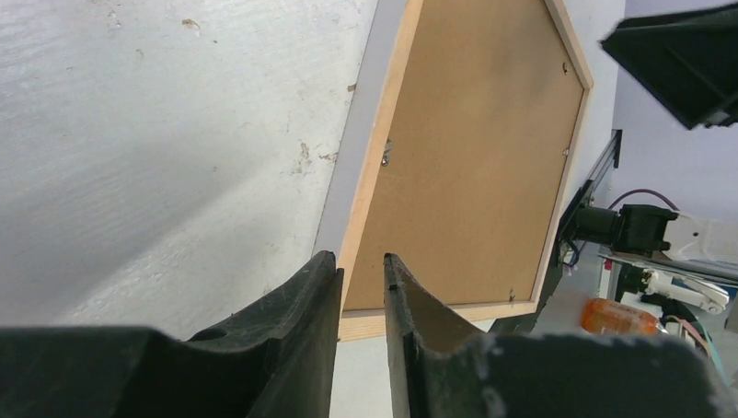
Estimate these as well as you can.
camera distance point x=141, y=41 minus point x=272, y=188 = -5.7 cm
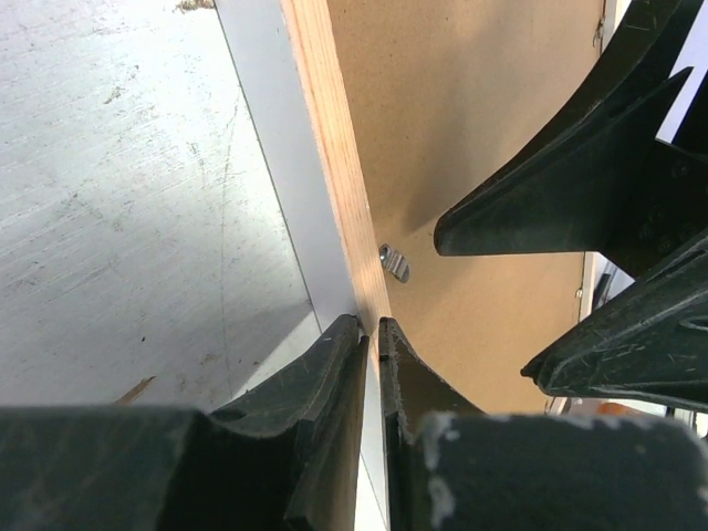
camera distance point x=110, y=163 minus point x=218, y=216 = -2.3 cm
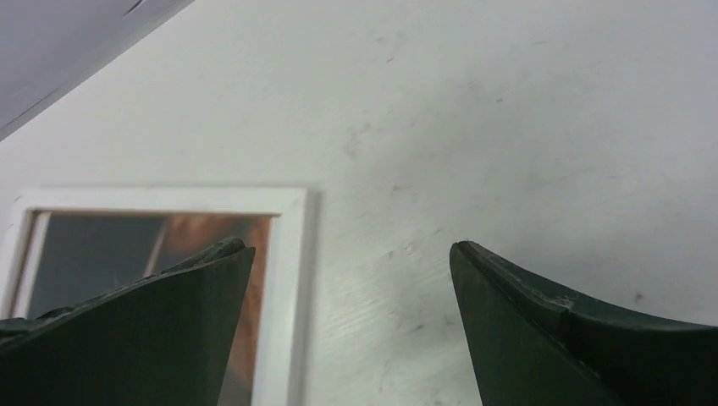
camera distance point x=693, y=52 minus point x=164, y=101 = -14.1 cm
